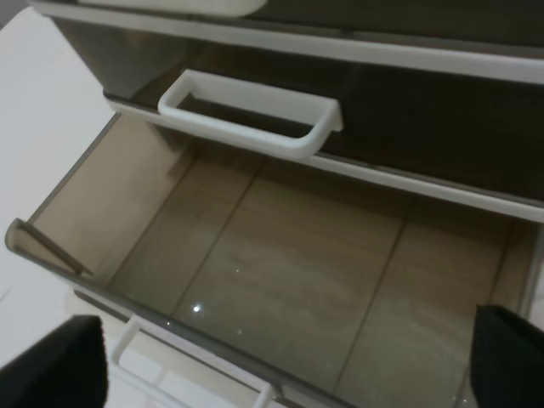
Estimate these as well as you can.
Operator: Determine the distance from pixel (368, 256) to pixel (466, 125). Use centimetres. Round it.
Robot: It's about 15 centimetres.
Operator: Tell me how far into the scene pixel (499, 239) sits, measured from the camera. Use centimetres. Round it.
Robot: The depth is 35 centimetres.
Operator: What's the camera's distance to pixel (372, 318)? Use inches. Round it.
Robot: Around 14 inches.
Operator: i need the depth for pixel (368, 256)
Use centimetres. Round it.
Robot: 37 centimetres, roughly.
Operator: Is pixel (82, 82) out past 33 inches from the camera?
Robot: Nope.
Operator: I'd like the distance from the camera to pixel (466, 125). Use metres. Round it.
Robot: Roughly 0.23 metres from the viewpoint.
